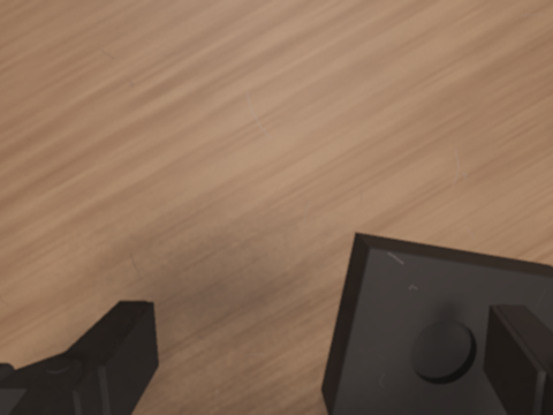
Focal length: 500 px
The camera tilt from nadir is 12 deg.
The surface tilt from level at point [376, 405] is 0 deg.
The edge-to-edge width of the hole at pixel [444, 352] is 2.5 cm.
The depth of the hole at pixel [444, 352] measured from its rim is 0.5 cm.
